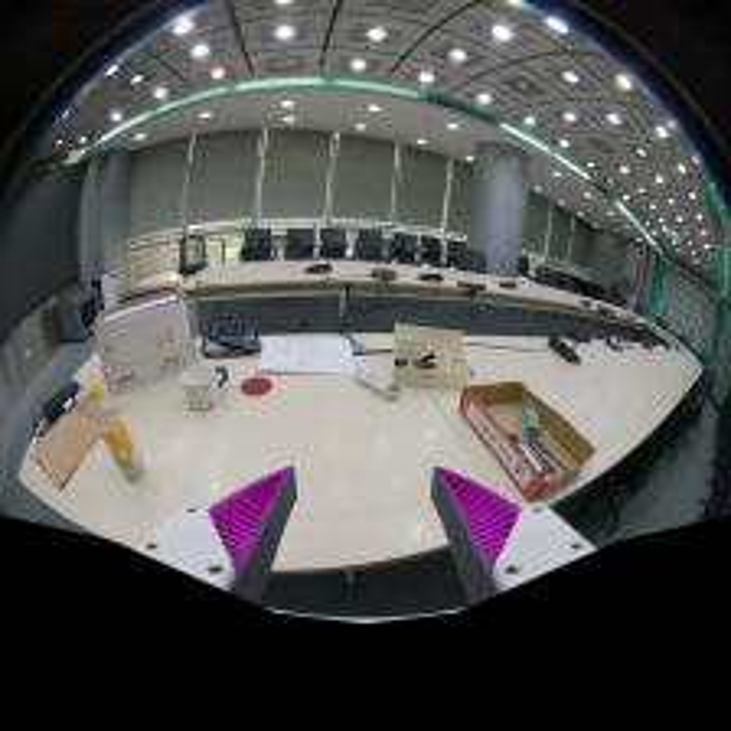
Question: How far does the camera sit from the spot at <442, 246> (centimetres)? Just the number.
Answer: 602.4

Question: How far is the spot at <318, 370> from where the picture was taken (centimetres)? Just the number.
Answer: 83.5

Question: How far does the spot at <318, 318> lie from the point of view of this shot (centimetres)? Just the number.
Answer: 229.7

